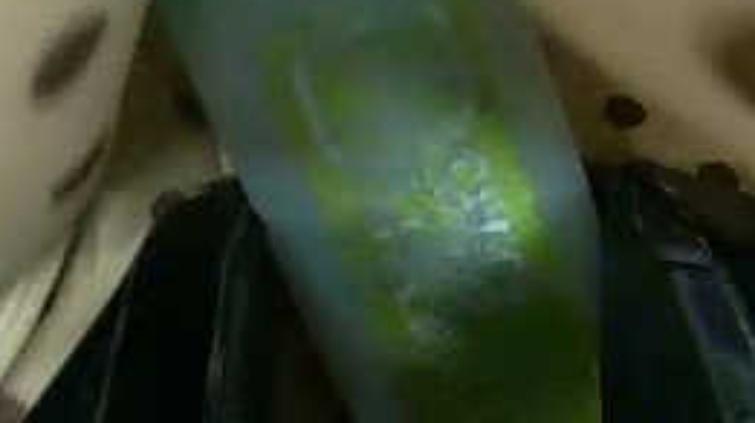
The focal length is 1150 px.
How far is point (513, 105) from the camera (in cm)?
8.5
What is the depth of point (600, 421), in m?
0.090
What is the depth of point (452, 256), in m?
0.087
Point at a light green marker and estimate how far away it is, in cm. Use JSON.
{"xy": [400, 186], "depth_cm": 8.5}
